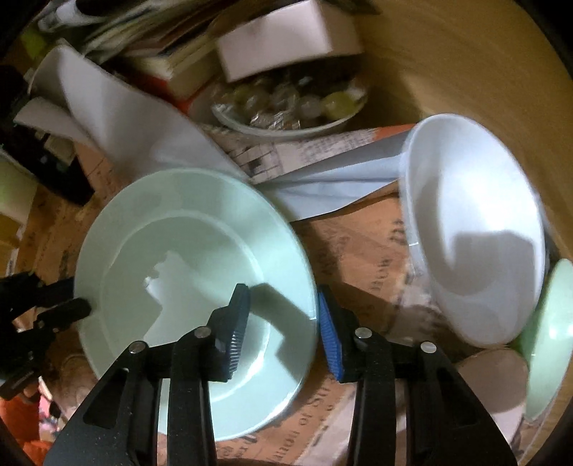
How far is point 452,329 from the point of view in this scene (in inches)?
4.40

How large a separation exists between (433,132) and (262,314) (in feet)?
0.498

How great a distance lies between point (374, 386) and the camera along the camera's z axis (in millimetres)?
50

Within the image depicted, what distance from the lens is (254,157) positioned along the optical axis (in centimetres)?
13.6

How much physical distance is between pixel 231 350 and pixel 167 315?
0.087 m

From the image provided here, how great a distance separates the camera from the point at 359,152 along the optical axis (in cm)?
11.9

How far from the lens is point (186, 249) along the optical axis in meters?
0.136

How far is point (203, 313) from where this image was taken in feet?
0.435

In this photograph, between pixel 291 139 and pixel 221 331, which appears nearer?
pixel 221 331

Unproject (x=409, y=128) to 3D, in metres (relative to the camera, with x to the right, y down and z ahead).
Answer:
(0.084, -0.071, 0.114)

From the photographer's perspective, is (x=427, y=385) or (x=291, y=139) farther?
(x=291, y=139)

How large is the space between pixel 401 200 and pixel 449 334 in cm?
10.3

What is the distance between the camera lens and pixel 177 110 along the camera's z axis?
12.9 centimetres

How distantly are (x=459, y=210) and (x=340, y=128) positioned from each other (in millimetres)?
112

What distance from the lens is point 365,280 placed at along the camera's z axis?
4.96 inches

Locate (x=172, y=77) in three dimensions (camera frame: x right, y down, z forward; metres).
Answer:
(-0.069, -0.101, 0.100)

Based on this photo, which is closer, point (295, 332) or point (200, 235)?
point (295, 332)
